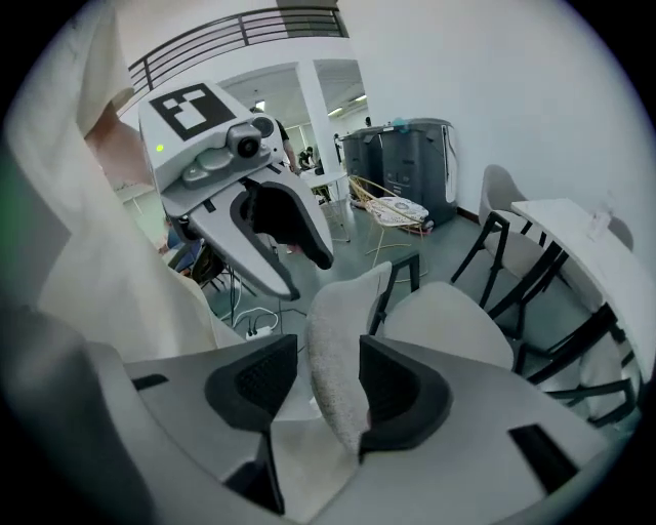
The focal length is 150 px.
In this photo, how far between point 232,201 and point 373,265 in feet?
4.397

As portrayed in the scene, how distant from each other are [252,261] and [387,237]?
1651 millimetres

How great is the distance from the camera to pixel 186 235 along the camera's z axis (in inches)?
4.36

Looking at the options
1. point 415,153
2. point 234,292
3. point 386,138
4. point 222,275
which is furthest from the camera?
point 222,275

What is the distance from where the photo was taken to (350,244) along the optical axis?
1.663m

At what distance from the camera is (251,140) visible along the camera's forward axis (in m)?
0.094

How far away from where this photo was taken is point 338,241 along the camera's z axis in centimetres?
175.6

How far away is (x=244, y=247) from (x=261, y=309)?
1350mm

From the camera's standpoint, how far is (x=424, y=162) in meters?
1.063

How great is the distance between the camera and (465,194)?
132.4cm

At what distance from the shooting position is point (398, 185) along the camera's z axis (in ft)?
4.522

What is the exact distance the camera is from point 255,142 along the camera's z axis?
3.80 inches

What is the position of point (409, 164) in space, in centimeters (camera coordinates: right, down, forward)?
(72.9, -84.9, 114.6)

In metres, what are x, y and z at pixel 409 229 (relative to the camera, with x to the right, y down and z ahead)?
(0.873, -0.332, 1.508)

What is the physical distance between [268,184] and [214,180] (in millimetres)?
44

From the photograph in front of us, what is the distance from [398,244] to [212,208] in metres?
1.572

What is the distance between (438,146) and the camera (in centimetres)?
97.9

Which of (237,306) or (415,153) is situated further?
(237,306)

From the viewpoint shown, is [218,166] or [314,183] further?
[314,183]

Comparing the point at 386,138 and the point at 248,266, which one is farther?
the point at 386,138

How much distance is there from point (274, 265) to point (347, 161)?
2.372 metres

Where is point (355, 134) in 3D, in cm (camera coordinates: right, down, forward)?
(35.4, -158.0, 161.6)

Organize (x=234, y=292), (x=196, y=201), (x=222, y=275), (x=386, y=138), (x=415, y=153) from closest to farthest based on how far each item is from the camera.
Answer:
(x=196, y=201) < (x=415, y=153) < (x=386, y=138) < (x=234, y=292) < (x=222, y=275)
